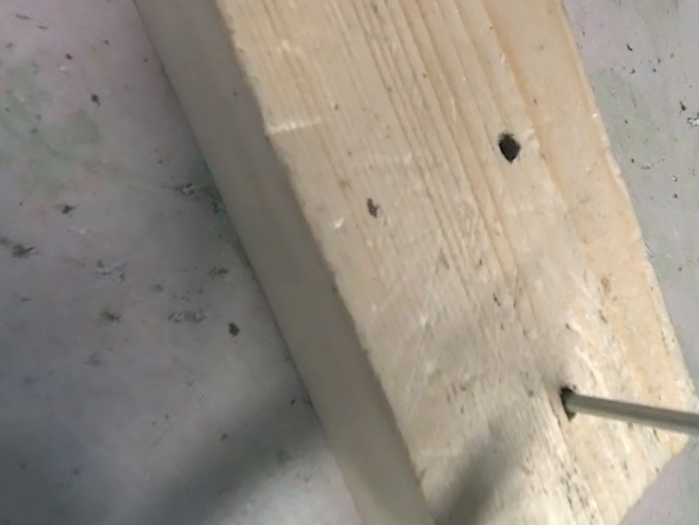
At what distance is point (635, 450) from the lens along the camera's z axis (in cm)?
13.3

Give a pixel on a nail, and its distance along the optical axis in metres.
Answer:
(663, 421), 0.108 metres

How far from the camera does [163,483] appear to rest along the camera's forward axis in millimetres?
133

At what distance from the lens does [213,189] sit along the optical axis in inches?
5.42

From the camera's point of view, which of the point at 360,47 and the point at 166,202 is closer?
the point at 360,47

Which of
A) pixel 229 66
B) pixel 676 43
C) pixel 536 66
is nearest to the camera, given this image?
pixel 229 66

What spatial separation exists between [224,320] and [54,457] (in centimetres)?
3.5

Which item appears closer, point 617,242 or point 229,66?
point 229,66

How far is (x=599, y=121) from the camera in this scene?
133mm

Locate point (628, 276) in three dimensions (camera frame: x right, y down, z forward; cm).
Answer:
(6.8, 0.4, 13.5)

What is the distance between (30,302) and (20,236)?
1.1cm

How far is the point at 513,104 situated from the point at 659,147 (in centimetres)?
11.2

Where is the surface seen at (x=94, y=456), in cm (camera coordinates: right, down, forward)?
(-4.5, 3.3, 12.9)

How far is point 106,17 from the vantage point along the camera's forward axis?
0.13m

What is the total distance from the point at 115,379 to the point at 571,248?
0.313ft

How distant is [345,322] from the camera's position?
0.359ft

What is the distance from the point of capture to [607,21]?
19.1 cm

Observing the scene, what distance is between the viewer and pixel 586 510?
126mm
